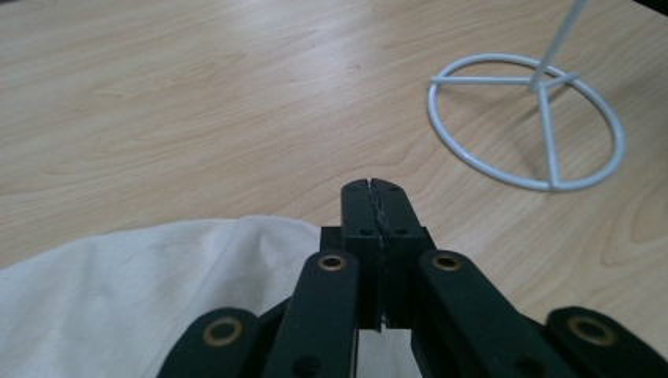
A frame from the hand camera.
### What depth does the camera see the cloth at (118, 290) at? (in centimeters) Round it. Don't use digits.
seventeen centimetres

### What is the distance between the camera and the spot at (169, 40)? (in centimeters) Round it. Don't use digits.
twenty-nine centimetres

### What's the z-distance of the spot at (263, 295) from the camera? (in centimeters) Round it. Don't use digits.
seventeen centimetres

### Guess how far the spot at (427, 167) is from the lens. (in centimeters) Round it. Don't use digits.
twenty-two centimetres

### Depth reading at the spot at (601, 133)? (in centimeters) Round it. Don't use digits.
twenty-four centimetres

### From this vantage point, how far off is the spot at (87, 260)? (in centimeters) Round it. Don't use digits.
eighteen centimetres

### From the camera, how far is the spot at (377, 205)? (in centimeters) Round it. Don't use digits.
ten centimetres

